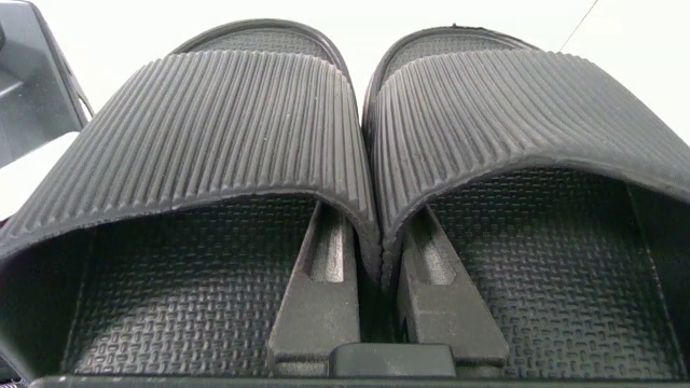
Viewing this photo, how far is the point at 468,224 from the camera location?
0.102 m

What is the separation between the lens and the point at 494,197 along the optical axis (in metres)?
0.104

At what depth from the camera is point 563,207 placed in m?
0.106

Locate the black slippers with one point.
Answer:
(248,119)

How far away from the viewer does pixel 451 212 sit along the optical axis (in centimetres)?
10.2

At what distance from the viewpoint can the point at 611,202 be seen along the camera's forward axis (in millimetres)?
104

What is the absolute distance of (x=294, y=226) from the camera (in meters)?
0.098

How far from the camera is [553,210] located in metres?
0.105

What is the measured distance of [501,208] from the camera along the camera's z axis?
0.104 meters
